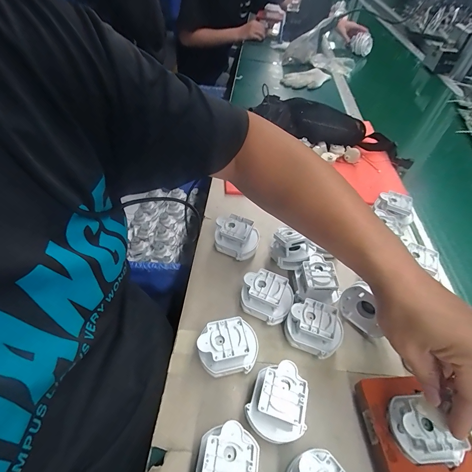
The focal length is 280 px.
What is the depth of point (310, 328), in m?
0.339
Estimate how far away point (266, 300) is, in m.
0.365
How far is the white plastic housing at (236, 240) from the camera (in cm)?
45.6
